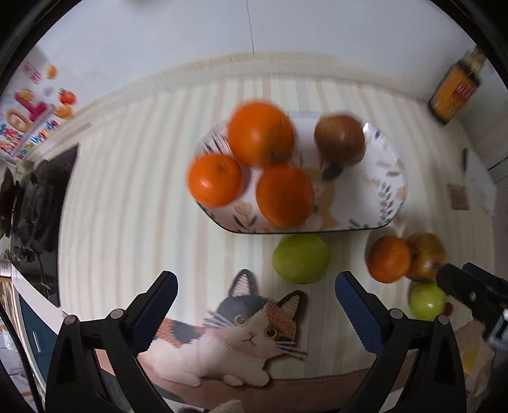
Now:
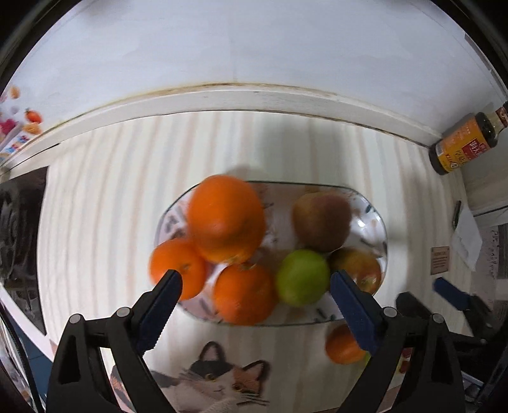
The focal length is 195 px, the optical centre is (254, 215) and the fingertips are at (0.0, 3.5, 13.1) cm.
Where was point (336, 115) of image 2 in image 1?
[338, 75]
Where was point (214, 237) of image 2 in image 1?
[251, 140]
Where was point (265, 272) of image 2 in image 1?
[300, 172]
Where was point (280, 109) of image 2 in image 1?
[292, 71]
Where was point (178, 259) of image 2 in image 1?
[217, 162]
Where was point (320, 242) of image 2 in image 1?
[342, 154]
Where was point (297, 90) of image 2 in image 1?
[304, 55]
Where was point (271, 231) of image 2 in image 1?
[297, 152]
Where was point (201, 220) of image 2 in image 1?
[240, 129]
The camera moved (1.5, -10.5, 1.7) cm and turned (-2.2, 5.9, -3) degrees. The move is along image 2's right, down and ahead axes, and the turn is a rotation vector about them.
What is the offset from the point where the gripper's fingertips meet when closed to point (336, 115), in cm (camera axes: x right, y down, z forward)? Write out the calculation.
Same point in image 1: (338, 75)
Lens distortion: too large to triangulate
Depth by eye ≈ 25.6 cm
Right of the camera ≈ 12.6 cm
Down from the camera ≈ -15.6 cm
Offset = (right, down, depth) - fingertips = (12.6, -15.6, 25.6) - (0.0, 3.5, 13.1) = (12.6, -19.1, 12.5) cm
If I closed now, would that point be between the fingertips? no
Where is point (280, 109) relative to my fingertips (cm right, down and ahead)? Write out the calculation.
Same point in image 1: (292, 71)
Lens distortion: too large to triangulate
Depth by eye ≈ 25.6 cm
Right of the camera ≈ 3.7 cm
Down from the camera ≈ -15.8 cm
Offset = (right, down, depth) - fingertips = (3.7, -15.8, 25.6) - (0.0, 3.5, 13.1) = (3.7, -19.3, 12.5) cm
If I closed now, would that point be between the fingertips? no
